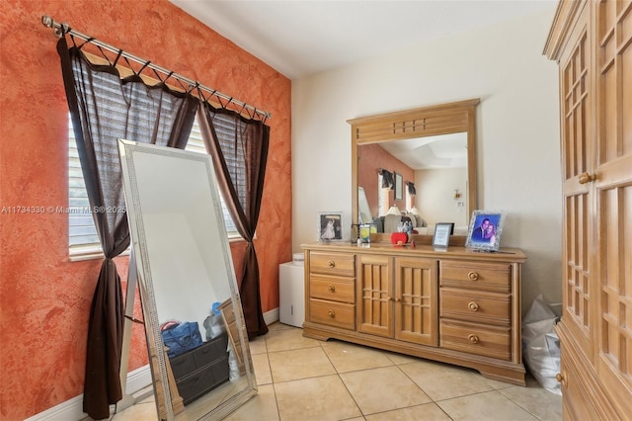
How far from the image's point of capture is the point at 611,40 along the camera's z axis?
850 millimetres

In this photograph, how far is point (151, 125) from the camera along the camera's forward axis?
204 centimetres

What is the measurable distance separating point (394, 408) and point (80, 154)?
89.5 inches

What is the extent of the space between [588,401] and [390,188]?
2.20 metres

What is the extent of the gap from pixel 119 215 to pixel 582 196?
2240mm

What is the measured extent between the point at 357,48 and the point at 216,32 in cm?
128

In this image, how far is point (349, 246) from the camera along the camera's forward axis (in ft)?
8.96

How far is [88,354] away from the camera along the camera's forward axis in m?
1.70

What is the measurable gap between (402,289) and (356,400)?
2.92 ft

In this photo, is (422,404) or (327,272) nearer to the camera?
(422,404)

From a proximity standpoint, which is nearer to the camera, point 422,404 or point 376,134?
point 422,404

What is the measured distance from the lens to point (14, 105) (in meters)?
1.51

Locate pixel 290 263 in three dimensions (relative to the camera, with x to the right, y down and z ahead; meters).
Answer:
(-0.28, 0.58, 3.39)

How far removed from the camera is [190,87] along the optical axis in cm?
239

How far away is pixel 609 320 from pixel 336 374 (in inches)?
69.0

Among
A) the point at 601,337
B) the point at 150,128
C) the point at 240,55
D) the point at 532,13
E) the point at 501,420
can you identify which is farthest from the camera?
the point at 240,55

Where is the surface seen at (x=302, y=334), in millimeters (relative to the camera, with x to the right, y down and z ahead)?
(-127, 1179, 2943)

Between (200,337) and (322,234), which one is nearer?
(200,337)

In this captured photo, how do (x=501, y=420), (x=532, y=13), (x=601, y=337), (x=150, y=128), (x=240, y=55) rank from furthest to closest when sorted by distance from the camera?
(x=240, y=55) → (x=532, y=13) → (x=150, y=128) → (x=501, y=420) → (x=601, y=337)

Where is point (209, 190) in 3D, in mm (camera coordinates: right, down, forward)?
(-698, -133, 2035)

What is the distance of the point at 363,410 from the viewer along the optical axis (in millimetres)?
1803

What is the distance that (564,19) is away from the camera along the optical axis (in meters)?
1.19

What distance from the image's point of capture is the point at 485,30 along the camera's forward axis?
8.51 ft
